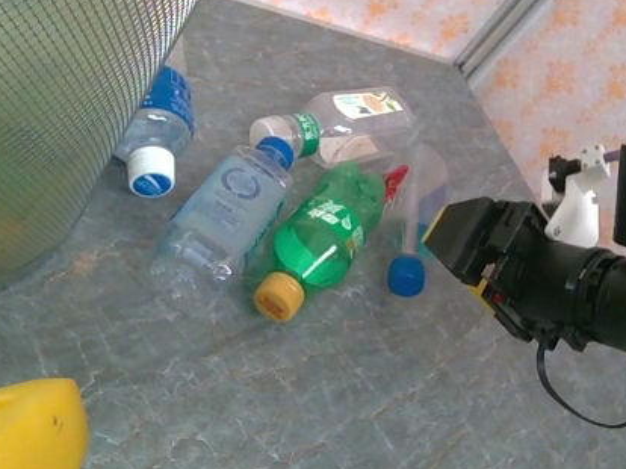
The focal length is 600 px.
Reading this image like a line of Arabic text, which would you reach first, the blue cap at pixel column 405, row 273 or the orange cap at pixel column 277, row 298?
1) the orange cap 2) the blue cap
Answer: 2) the blue cap
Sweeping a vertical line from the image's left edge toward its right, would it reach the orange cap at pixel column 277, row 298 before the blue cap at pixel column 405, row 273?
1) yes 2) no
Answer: 1) yes
